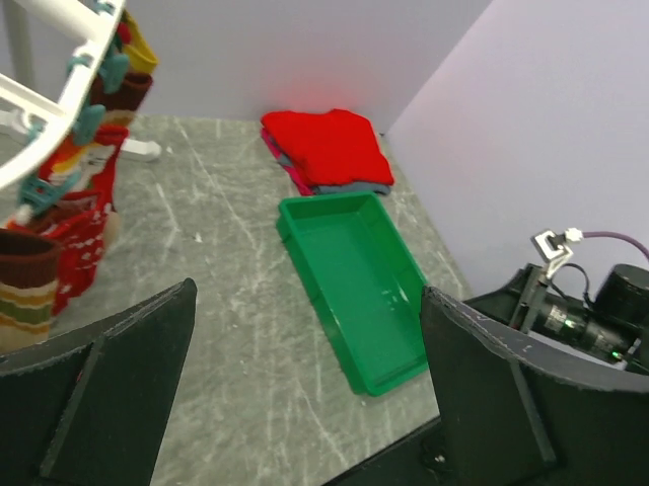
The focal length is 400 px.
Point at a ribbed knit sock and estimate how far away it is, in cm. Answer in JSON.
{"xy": [27, 255], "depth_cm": 24.4}
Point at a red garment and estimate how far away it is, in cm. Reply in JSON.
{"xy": [332, 149], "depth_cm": 88.3}
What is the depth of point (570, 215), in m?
0.783
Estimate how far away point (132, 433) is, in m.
0.101
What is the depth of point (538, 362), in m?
0.078
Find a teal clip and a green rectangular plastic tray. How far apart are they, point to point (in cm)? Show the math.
Teal clip: pixel (37, 192), depth ≈ 25.3 cm
Green rectangular plastic tray: pixel (363, 280), depth ≈ 79.2 cm
Offset in the image plane ≈ 28.4 cm
Depth offset = 79.2 - 25.3 = 53.9 cm
Total distance = √(offset in the image plane² + depth offset²) = √(28.4² + 53.9²) = 60.9 cm
